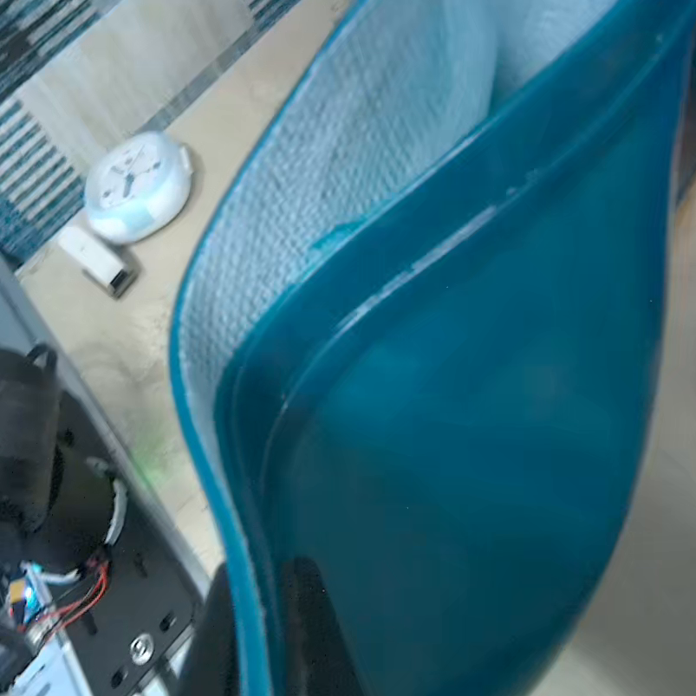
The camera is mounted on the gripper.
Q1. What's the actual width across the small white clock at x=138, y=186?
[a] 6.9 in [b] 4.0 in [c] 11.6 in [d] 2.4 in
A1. b

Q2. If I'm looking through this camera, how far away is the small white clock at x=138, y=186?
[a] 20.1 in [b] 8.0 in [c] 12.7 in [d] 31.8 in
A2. a

